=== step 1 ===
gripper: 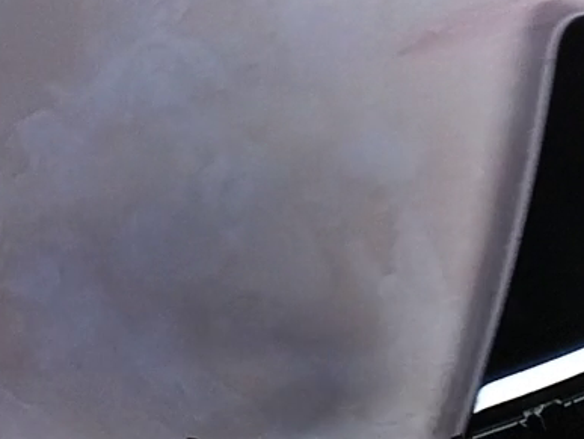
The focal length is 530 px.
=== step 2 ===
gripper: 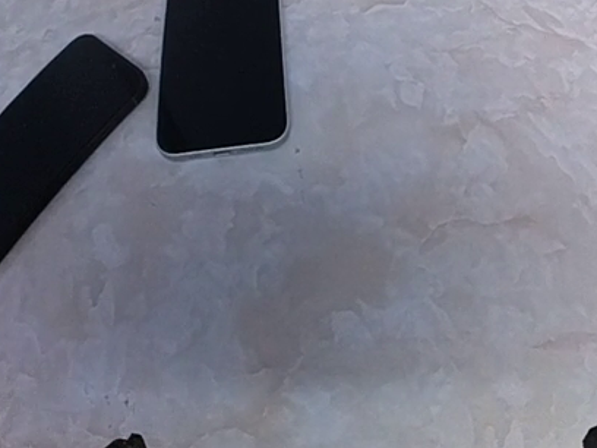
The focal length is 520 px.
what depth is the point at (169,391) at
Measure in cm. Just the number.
22.5
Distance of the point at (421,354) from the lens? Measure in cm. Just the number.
22.4
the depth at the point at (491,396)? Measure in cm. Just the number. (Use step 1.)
12.0
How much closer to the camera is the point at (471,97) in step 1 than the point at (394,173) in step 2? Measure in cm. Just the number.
14.1
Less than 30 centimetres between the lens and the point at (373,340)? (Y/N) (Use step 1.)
Y
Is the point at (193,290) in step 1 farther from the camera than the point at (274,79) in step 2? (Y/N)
N
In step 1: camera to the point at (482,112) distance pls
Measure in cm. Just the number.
11.4
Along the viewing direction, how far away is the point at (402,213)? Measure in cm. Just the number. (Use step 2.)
24.8
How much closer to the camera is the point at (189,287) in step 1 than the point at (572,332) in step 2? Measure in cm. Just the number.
9.8
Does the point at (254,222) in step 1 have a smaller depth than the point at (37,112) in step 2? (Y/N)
Y
